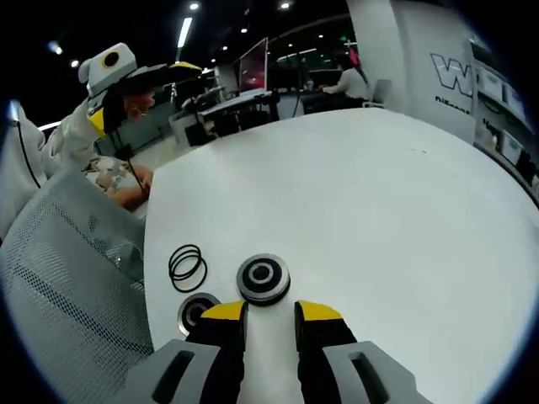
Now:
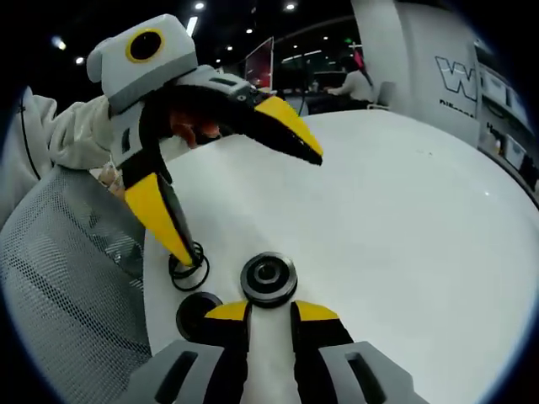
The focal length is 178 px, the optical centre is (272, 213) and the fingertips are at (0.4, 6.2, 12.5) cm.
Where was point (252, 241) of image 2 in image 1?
[248, 241]
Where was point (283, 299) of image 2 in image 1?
[277, 297]
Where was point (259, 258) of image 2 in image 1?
[254, 260]
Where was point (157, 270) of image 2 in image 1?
[157, 273]
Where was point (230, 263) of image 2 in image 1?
[227, 264]
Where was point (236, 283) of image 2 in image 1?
[233, 283]
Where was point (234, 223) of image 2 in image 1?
[230, 224]
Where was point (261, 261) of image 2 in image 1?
[255, 262]
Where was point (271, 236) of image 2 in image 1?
[266, 237]
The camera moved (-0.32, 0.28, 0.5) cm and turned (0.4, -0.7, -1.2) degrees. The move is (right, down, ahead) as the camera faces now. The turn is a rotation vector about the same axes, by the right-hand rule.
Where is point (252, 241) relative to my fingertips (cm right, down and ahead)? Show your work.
Match in image 1: (248, 241)
Lens distortion: small
Without the rotation = (248, 241) rotated by (-0.4, 0.7, 1.2) degrees = (250, 242)
Shift in x = 250 - 252 = -2 px, too small to triangulate
Depth by eye: about 17.8 cm
Right of the camera = (x - centre x) * depth / focal length = (252 - 272) * 17.8 / 178 = -2.0 cm
Down from the camera = (y - centre y) * depth / focal length = (241 - 213) * 17.8 / 178 = 2.8 cm
Offset = (right, down, depth) - fingertips = (-2.0, 2.8, 17.8) - (0.4, 6.2, 12.5) = (-2.4, -3.4, 5.3) cm
Would closing now pinch that exact spot? no
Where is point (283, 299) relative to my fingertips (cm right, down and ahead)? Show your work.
Match in image 1: (277, 297)
Lens distortion: small
Without the rotation = (277, 297) rotated by (-0.4, 0.7, 1.2) degrees = (277, 299)
Shift in x = 277 - 283 = -6 px, too small to triangulate
Depth by eye: about 11.9 cm
Right of the camera: about 0.8 cm
Down from the camera: about 6.2 cm
Offset = (right, down, depth) - fingertips = (0.8, 6.2, 11.9) - (0.4, 6.2, 12.5) = (0.4, 0.0, -0.6) cm
Would closing now pinch that exact spot? yes
